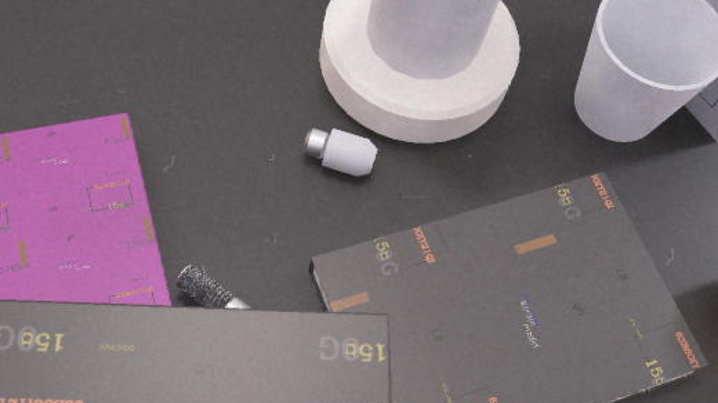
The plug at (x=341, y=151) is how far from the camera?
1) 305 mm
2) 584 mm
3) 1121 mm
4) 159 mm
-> 2
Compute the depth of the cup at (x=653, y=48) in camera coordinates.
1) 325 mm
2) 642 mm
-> 2
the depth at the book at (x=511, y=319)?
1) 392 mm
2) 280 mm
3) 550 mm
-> 3
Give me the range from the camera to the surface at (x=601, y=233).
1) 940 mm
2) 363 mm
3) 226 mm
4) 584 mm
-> 4
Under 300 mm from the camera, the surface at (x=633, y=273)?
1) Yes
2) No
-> 2
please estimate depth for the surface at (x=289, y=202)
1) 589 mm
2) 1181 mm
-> 1
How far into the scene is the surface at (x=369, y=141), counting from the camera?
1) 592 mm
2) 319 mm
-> 1
